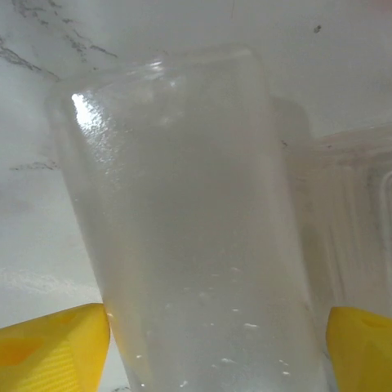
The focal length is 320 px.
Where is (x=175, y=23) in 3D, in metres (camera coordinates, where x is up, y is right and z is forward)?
(0.065, -0.008, 0.122)

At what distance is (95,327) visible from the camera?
86 millimetres

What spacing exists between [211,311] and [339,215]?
7.6 centimetres

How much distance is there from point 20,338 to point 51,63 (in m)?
0.10

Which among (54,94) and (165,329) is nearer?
(165,329)

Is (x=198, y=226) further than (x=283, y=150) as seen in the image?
No

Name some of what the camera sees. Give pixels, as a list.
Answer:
- clear plastic bottle (193,246)

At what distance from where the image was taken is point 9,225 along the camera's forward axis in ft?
0.42

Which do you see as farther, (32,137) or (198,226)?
(32,137)

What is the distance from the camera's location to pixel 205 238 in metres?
0.09

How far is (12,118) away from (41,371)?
9.5 centimetres

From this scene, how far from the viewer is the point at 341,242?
0.447 feet

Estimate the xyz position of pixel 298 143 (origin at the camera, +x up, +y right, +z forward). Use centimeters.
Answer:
(2.2, 4.2, 13.0)

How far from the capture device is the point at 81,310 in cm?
8.7

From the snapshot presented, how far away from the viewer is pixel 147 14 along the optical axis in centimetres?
12.1

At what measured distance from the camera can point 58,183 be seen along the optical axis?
0.13m

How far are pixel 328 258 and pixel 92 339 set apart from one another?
100 millimetres

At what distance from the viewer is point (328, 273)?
13.8 centimetres
